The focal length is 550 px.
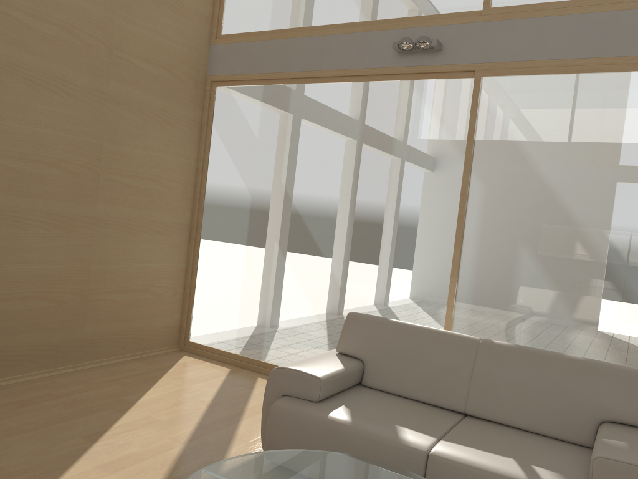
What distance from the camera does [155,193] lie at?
5.00 meters

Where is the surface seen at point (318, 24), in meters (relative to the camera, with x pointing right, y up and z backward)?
(-0.01, 1.87, -4.80)

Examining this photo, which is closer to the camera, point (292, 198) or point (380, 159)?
point (380, 159)

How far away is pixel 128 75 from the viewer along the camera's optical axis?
4596mm

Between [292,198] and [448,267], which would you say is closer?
[448,267]

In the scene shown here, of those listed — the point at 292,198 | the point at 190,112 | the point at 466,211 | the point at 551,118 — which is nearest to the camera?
the point at 551,118

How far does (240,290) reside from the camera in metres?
5.15

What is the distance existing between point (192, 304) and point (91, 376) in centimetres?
129

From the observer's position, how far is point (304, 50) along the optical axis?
4826 mm

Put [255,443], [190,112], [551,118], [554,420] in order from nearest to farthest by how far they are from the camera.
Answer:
[554,420] → [255,443] → [551,118] → [190,112]

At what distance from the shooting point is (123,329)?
15.9 ft

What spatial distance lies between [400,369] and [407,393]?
0.48 feet

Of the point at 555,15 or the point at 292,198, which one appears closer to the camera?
the point at 555,15

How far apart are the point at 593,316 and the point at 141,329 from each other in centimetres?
371

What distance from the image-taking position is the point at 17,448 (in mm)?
3025

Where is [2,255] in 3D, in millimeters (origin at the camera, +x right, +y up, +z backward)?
(-2213, -111, -3867)

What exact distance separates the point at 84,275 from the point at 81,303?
0.73 ft

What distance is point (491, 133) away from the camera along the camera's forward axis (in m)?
4.00

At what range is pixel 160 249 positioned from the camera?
5.12 meters

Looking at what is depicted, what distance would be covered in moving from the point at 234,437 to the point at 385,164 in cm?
234

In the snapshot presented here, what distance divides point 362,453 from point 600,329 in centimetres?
192

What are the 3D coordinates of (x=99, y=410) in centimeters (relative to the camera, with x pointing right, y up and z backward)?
(-147, -114, -370)

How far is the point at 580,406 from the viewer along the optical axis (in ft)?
9.34
